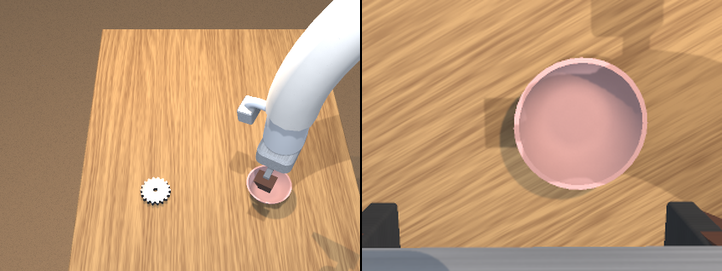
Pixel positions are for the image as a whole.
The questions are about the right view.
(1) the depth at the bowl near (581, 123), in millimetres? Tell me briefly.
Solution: In this image, the depth of the bowl near (581, 123) is roughly 238 millimetres.
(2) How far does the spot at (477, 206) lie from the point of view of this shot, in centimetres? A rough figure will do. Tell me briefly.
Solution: Relative to the camera, the spot at (477, 206) sits at a depth of 25 centimetres.
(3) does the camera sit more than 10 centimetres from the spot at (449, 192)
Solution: yes
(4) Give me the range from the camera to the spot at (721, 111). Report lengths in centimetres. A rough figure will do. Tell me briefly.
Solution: The camera sees the spot at (721, 111) at a depth of 25 centimetres.
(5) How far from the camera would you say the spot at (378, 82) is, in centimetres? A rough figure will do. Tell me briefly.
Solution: Seen from the camera, the spot at (378, 82) lies at a depth of 23 centimetres.
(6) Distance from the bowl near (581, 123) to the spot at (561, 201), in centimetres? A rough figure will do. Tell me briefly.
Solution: As the crow flies, the spot at (561, 201) to the bowl near (581, 123) is 6 centimetres.
